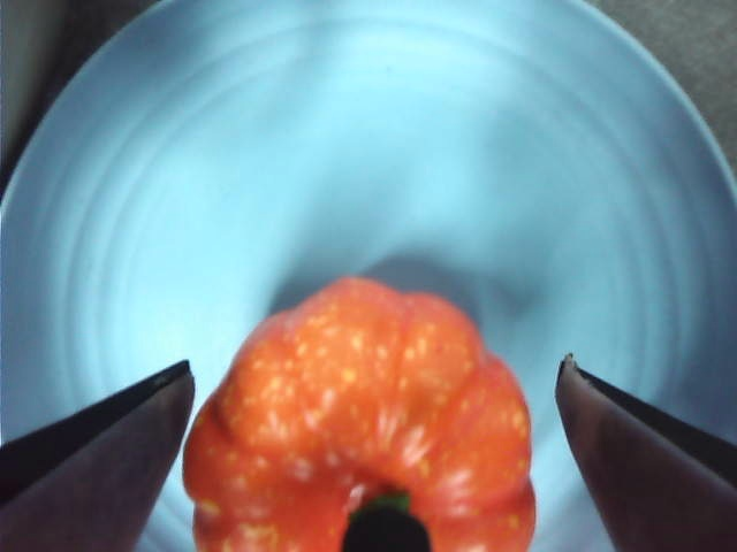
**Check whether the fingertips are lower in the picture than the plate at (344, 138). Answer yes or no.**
yes

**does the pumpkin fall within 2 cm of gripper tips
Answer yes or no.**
no

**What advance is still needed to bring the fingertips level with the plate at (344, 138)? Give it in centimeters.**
4.6 cm

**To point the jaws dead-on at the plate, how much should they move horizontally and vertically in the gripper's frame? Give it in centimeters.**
left 1.0 cm / up 5.4 cm

